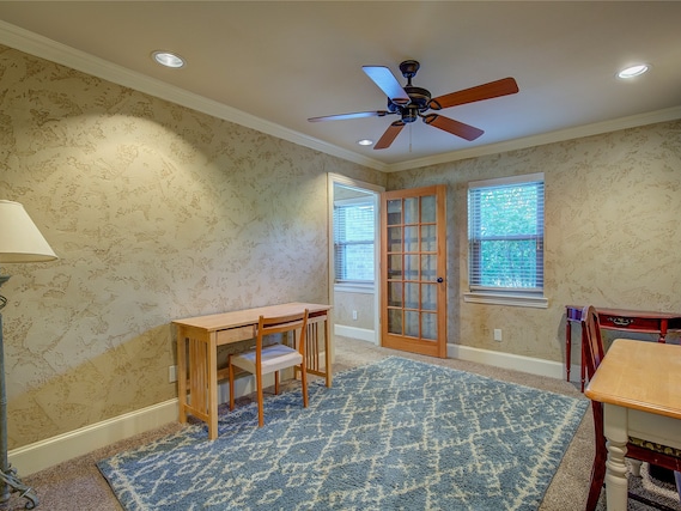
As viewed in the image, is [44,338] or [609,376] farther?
[44,338]

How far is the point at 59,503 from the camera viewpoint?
1.78 meters

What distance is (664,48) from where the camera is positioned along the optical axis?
1979 mm

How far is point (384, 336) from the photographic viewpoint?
4616mm

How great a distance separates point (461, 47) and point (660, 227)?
2.45 m

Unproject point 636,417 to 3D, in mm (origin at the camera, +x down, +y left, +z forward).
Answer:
(539, -987, 1129)

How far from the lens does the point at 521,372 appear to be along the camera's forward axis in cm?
354

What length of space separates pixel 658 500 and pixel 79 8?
3714 millimetres

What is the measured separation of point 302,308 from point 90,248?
1.59 m

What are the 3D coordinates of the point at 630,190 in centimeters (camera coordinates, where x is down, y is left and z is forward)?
(-58, -260, 304)

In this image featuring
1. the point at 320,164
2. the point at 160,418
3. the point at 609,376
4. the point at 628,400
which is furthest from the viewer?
the point at 320,164

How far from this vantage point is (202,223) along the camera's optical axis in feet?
9.28

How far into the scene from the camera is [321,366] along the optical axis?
3712mm

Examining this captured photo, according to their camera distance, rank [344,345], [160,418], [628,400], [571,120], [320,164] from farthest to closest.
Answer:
[344,345] > [320,164] > [571,120] > [160,418] > [628,400]

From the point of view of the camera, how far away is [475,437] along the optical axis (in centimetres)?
224

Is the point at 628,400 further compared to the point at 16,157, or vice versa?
the point at 16,157

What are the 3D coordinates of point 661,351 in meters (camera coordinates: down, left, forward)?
(0.48, -1.61, 1.69)

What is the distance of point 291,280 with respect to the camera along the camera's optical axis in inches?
139

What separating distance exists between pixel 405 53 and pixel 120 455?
298 centimetres

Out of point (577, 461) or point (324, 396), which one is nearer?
point (577, 461)

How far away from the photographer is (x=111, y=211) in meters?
2.36

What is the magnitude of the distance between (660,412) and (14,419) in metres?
2.98

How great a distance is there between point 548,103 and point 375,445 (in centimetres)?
286
